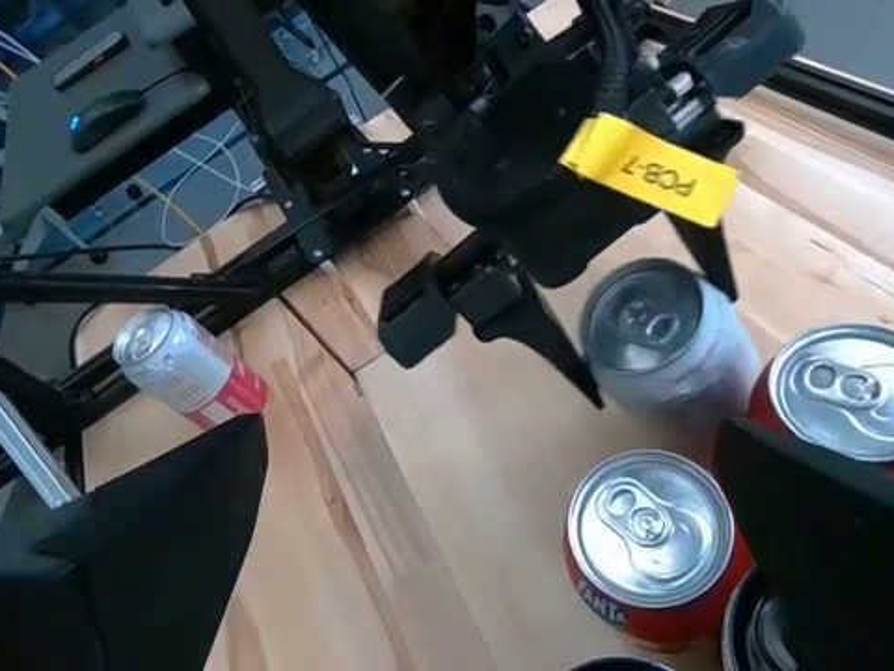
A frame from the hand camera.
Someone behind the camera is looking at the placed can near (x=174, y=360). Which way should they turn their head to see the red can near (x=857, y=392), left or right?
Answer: Right
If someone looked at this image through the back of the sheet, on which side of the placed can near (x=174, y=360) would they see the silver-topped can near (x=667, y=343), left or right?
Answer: Left
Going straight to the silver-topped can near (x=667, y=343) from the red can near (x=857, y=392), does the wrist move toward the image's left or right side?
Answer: Left
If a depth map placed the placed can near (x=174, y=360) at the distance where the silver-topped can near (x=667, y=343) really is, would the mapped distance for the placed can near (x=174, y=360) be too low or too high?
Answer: Too low
